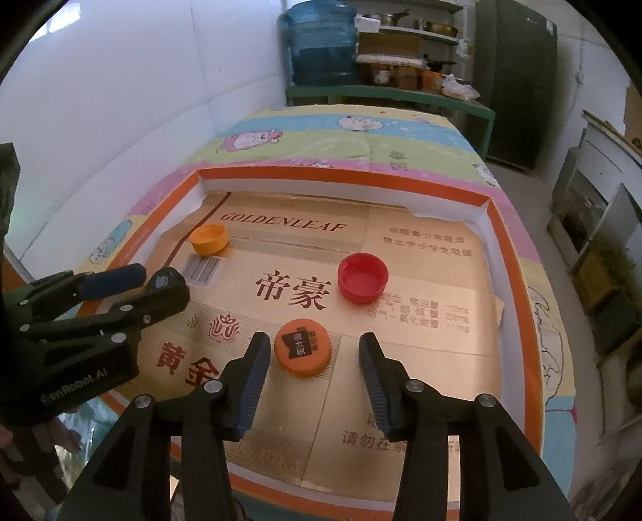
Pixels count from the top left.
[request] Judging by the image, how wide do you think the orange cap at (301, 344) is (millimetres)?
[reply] Close to 28 mm.
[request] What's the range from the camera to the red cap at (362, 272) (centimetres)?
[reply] The camera is 15.1 cm from the red cap at (362, 272).
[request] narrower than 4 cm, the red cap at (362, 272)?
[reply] Yes
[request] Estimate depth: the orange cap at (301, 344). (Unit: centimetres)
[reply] About 12.1 cm from the camera.
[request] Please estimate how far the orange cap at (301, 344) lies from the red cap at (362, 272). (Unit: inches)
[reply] I'd say 2.3 in.
